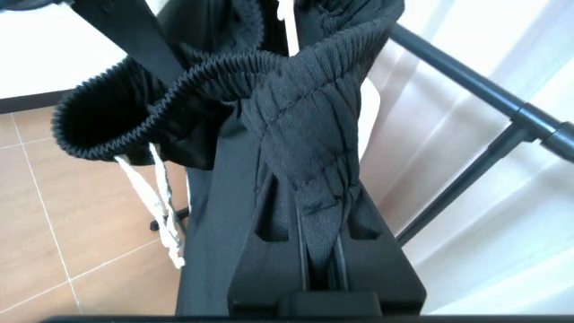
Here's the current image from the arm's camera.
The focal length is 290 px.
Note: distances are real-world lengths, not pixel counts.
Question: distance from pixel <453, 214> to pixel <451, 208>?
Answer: Just about 0.020 meters.

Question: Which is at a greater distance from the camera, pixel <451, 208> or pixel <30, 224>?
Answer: It would be pixel <30, 224>.

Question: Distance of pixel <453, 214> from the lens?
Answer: 0.743 meters.

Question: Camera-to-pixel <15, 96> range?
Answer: I'd estimate 1.515 meters.

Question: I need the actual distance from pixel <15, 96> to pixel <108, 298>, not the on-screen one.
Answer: My estimate is 1.220 meters.

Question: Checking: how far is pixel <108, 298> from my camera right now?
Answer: Somewhere near 1.096 meters.

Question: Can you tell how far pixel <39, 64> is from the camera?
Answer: It's roughly 1.496 meters from the lens.

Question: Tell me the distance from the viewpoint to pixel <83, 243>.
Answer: Around 1.204 meters.

